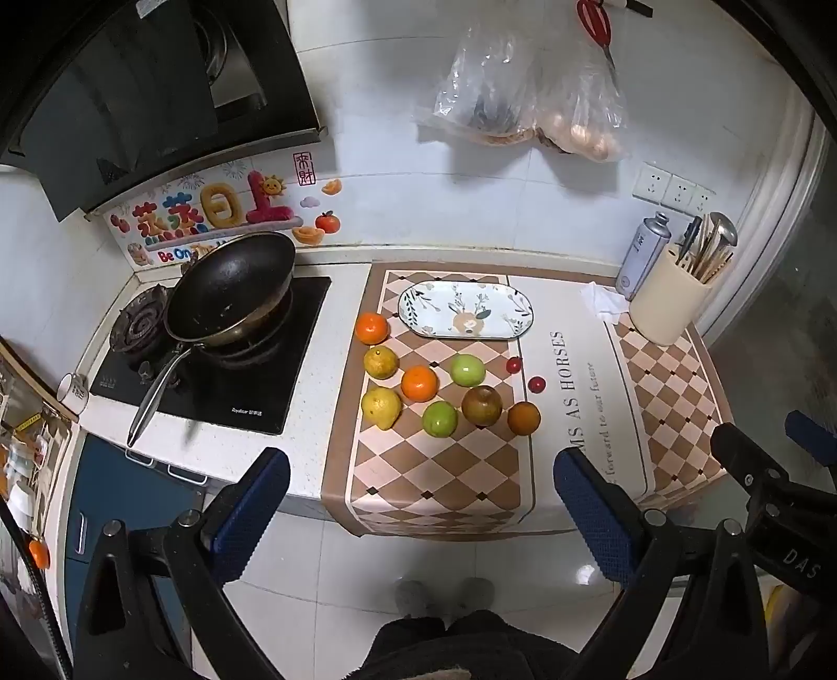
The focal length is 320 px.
the orange mandarin, width
Give it in m. Reply in plain English.
It measures about 0.065 m.
0.032 m wide hole, the yellow pear-shaped fruit pass or not
True or false?
false
Which one's further back, the yellow pear-shaped fruit or the black wok? Reply in plain English.
Looks like the black wok.
Is the brown apple at <482, 406> small enough across to fit a 0.031 m opening? True or false?
false
Before the grasp: does the yellow-green citrus fit within a 0.036 m grip aperture? True or false?
false
Which of the two, the oval patterned plate or the green apple at <467, 370>, is further from the camera? Reply in plain English.
The oval patterned plate is more distant.
Estimate the actual length of the oval patterned plate. Give it in m. Reply in plain English.
around 0.280 m
